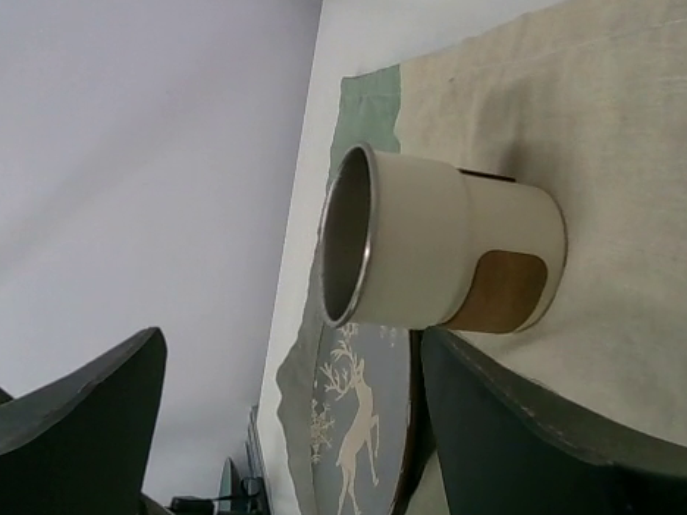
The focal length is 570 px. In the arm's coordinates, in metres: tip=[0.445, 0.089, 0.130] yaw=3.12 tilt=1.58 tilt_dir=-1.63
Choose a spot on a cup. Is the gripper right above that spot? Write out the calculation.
Cup: at (430, 244)
Going straight down, the gripper lands at: (651, 392)
Error right in the image: about -0.011 m
Error up in the image: about 0.060 m
Image right, in the arm's axes = (cos(yaw), sin(yaw)) = (cos(3.12), sin(3.12)) = (-1.000, 0.022)
Image up, in the arm's axes = (-sin(yaw), cos(yaw)) = (-0.022, -1.000)
Move = error right * image right + error up * image up = -0.011 * (-1.000, 0.022) + 0.060 * (-0.022, -1.000) = (0.010, -0.060) m
New position = tip + move = (0.445, 0.089) + (0.010, -0.060) = (0.455, 0.029) m
Distance to move = sqrt(0.010^2 + (-0.060)^2) = 0.061 m
Lined up (within 0.02 m)? 0.061 >= 0.02, so no
